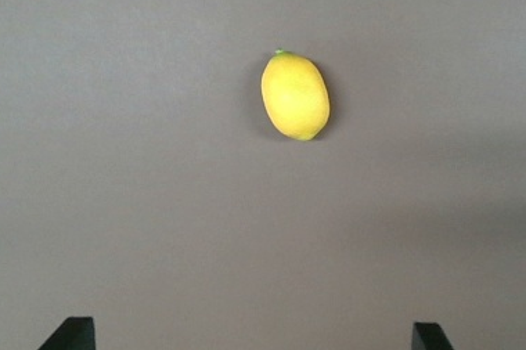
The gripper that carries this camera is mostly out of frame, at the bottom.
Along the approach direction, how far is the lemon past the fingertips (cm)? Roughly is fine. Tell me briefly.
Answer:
Looks like 35 cm.
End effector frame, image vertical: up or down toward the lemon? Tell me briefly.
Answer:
Up, as the camera sees it.
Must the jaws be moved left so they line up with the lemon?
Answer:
No
